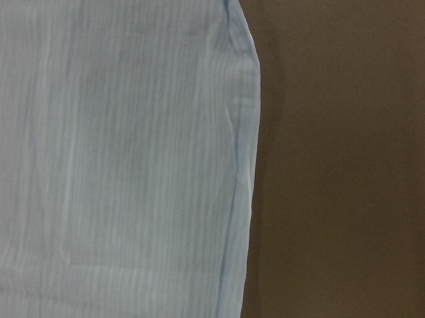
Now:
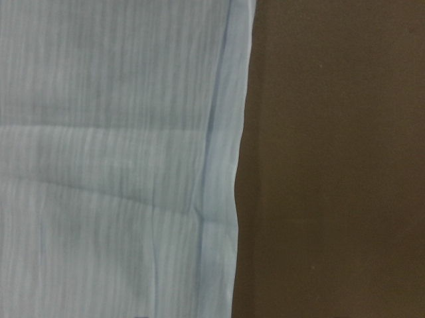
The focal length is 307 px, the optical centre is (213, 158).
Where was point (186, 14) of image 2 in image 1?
[204, 188]
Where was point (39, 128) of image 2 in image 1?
[99, 267]
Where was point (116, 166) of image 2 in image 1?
[153, 298]
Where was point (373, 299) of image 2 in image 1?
out of view
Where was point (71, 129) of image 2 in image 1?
[122, 269]
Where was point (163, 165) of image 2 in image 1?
[188, 299]
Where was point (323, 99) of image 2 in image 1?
[307, 254]
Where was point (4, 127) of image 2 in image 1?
[74, 265]
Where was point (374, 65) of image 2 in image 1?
[344, 229]
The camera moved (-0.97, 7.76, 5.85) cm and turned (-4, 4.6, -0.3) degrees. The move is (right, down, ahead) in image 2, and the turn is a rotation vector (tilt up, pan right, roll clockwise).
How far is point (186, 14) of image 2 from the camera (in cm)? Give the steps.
Match in image 1: (204, 188)
Lens distortion: small
Without the rotation = (204, 188) rotated by (4, -4.6, 0.3) degrees = (179, 166)
Shift in y = 166 − 14 = 152 px
Pixels from centre = 166 − 158 = 8 px
Depth = (focal length × move down − pixels from centre × move ahead) ÷ shift = (307 × 7.76 − 8 × 5.85) ÷ 152 = (2382.32 − 46.8) ÷ 152 = 2335.52 ÷ 152 = 15.4 cm
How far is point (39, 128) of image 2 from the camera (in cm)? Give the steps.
Match in image 1: (99, 267)
Lens distortion: small
Without the rotation = (99, 267) rotated by (4, -4.6, 0.3) degrees = (72, 246)
Shift in y = 246 − 128 = 118 px
Pixels from centre = 246 − 158 = 88 px
Depth = (focal length × move down − pixels from centre × move ahead) ÷ shift = (307 × 7.76 − 88 × 5.85) ÷ 118 = (2382.32 − 514.8) ÷ 118 = 1867.52 ÷ 118 = 15.8 cm
